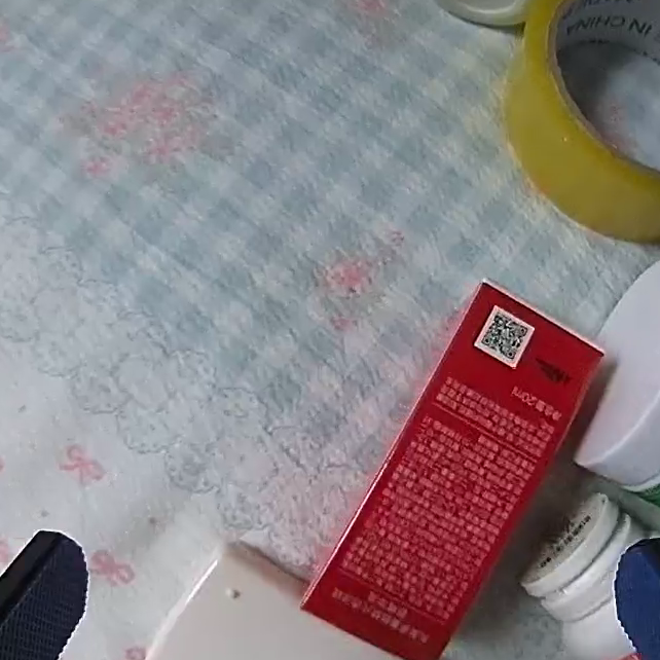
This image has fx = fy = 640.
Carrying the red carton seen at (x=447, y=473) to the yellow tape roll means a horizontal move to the right in the frame.
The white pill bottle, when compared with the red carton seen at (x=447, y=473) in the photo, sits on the right.
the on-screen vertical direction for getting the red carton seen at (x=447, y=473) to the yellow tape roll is up
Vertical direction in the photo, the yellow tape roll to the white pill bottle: down.
